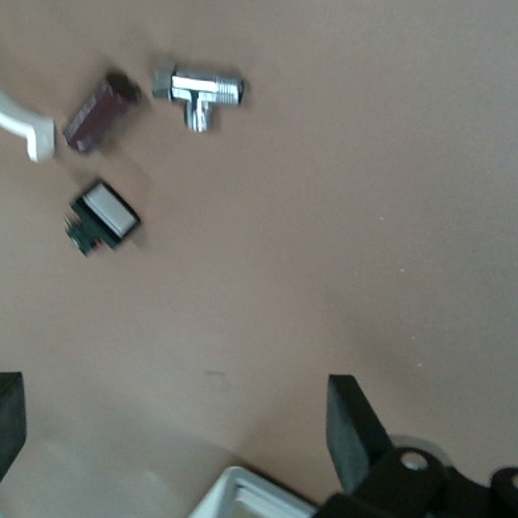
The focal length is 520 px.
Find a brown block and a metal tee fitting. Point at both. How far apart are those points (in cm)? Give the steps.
Brown block: at (101, 110), depth ≈ 35.1 cm
Metal tee fitting: at (200, 92), depth ≈ 32.7 cm
Offset across the image ≈ 6.9 cm
Depth offset = 35.1 - 32.7 = 2.4 cm
Total distance = √(offset across the image² + depth offset²) = √(6.9² + 2.4²) = 7.3 cm
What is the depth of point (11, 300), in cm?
51.2
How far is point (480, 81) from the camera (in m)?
0.288
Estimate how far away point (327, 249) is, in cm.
36.8
